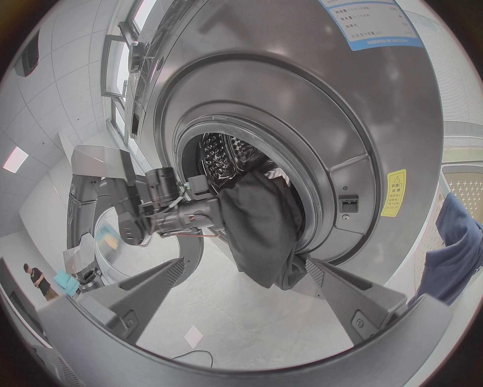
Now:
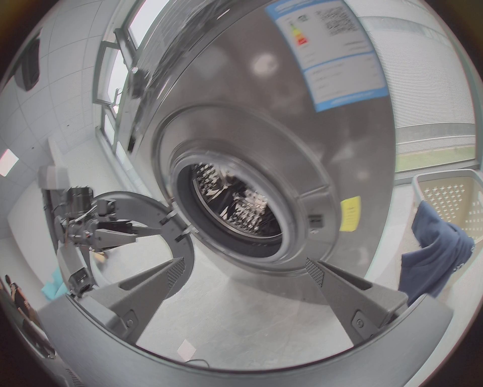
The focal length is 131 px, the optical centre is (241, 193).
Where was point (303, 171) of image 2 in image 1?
[337, 133]
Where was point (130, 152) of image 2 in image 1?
[135, 134]
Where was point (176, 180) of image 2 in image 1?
[181, 158]
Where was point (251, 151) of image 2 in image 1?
[269, 110]
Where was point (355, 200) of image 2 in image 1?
[401, 175]
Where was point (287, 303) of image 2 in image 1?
[298, 298]
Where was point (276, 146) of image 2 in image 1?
[302, 99]
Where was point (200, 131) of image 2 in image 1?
[206, 94]
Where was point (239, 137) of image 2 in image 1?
[253, 93]
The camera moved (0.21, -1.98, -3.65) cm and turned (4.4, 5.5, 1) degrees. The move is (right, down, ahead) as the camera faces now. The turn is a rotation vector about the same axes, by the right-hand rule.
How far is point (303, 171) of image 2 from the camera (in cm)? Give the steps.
In image 1: (337, 133)
Lens distortion: too large to triangulate
Depth ≈ 13.6 cm
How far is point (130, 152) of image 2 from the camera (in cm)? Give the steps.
In image 1: (135, 134)
Lens distortion: too large to triangulate
Depth ≈ 32.8 cm
